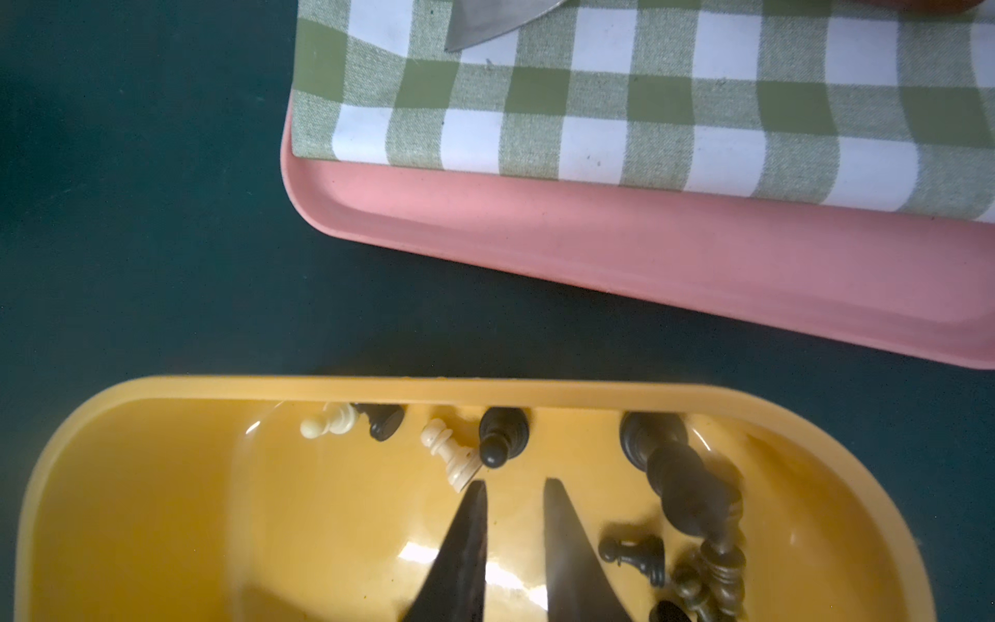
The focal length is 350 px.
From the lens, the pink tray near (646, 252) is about 140 mm away.
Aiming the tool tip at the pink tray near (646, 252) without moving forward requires 56 mm to the right and 43 mm up.
